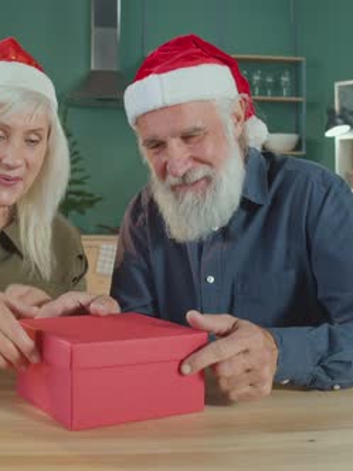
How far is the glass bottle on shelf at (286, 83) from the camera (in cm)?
595.7
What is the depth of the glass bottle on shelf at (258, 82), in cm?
602.0
